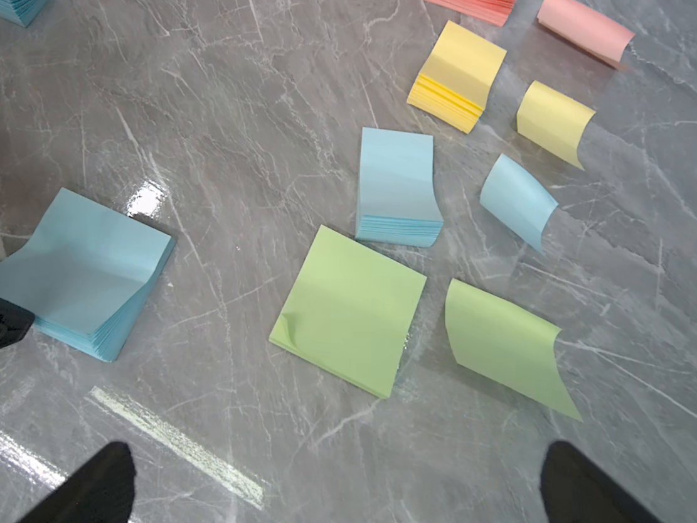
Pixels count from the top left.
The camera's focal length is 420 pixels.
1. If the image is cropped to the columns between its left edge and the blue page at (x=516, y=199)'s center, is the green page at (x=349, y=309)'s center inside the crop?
Yes
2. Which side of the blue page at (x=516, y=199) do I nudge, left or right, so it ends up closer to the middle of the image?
Right
